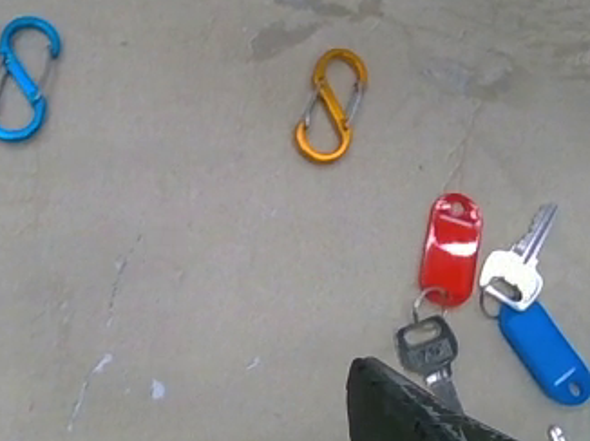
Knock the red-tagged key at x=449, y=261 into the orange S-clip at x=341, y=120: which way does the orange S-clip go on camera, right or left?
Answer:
left
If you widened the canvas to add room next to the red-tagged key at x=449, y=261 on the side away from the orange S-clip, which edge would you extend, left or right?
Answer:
right
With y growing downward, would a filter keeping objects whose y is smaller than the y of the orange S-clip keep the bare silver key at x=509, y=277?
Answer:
no
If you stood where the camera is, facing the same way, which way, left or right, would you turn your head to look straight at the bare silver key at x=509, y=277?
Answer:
right
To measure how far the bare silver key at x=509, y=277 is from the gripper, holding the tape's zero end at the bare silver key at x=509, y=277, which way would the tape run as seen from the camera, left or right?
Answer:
left
